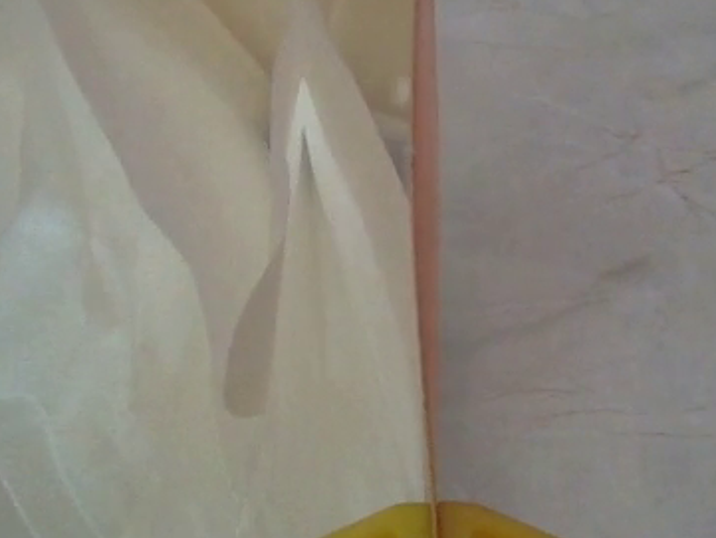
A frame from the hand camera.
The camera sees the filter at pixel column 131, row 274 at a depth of 20 cm.
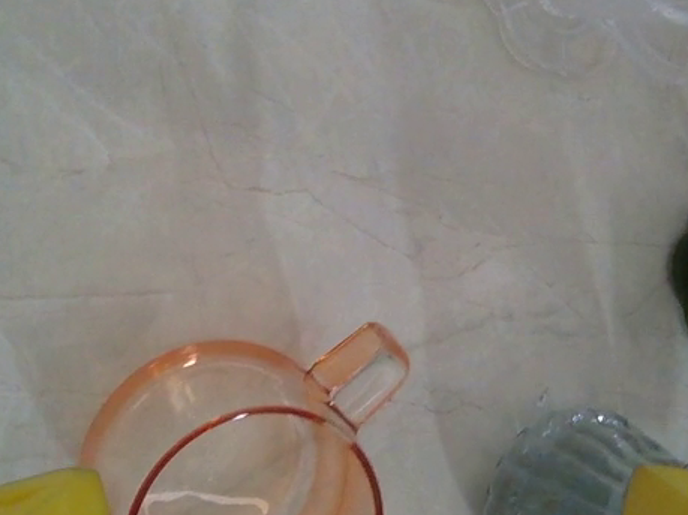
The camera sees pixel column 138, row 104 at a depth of 24 cm.
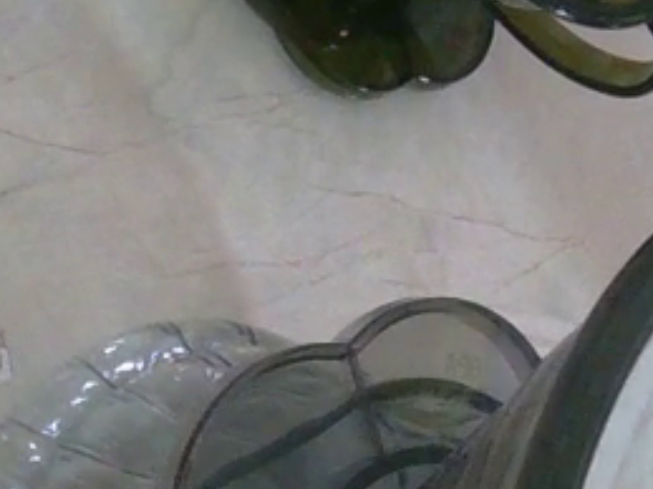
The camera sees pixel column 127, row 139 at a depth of 24 cm.
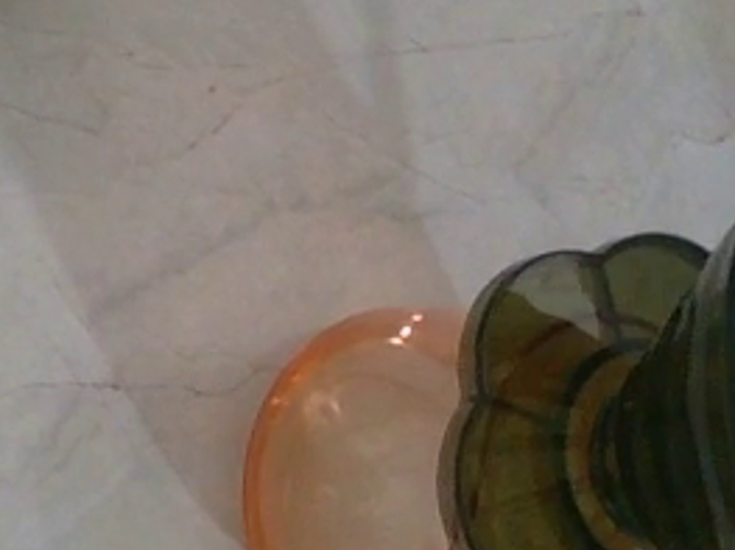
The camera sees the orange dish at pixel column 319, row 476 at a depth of 30 cm.
